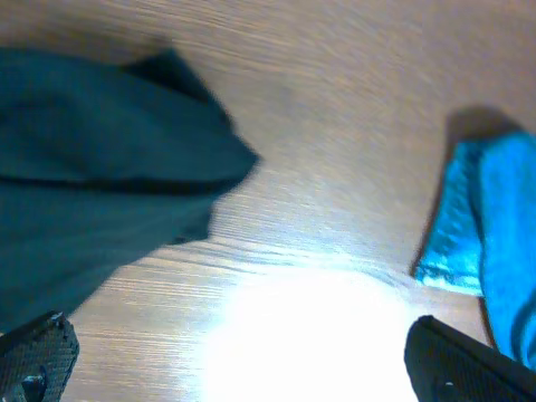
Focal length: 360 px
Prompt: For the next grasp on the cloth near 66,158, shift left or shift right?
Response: left

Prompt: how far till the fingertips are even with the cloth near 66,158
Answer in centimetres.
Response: 13.8 centimetres

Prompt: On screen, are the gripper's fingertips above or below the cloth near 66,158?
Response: below

